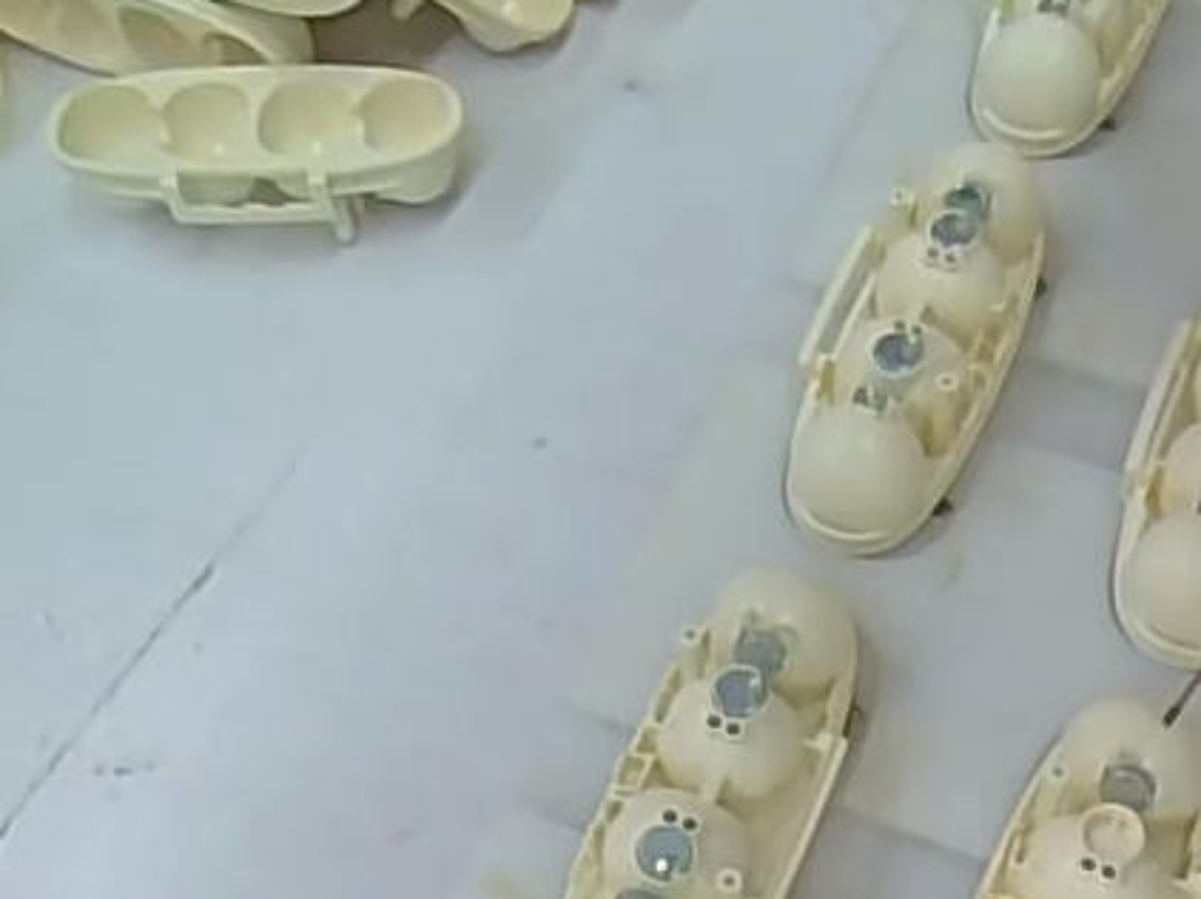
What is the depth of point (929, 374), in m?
0.21
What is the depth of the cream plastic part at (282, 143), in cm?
26.5
